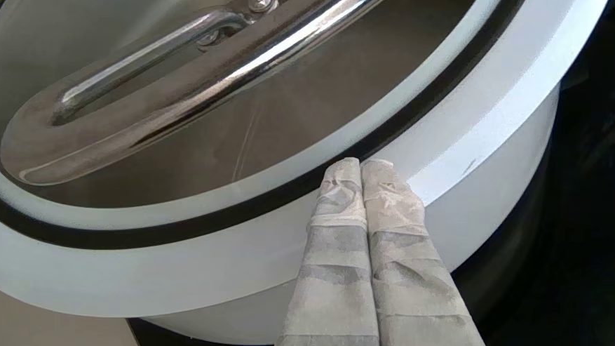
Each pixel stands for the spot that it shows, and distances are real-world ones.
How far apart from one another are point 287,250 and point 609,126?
0.210 meters

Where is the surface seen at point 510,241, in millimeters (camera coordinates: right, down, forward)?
(104, 35, 227)

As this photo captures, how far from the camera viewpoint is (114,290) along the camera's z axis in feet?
0.449

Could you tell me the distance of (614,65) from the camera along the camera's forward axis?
0.260 meters

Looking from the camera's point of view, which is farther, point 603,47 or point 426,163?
point 603,47

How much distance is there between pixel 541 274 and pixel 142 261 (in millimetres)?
182

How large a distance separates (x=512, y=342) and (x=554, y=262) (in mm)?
45

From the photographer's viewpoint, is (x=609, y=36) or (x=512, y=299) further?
(x=609, y=36)

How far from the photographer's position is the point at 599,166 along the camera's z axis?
0.233 metres

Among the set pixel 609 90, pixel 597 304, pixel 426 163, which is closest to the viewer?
pixel 426 163

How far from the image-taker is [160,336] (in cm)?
26.6

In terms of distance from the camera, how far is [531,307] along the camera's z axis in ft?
0.686

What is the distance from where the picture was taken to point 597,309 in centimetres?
19.9

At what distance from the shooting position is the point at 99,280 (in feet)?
0.458

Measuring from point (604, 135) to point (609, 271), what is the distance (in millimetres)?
77

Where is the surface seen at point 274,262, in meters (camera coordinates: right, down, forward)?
(-0.009, 0.025, 0.127)

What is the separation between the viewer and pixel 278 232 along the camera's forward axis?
0.422 ft

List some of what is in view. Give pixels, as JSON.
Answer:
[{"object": "lid", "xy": [489, 93]}, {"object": "handle", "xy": [238, 69]}]
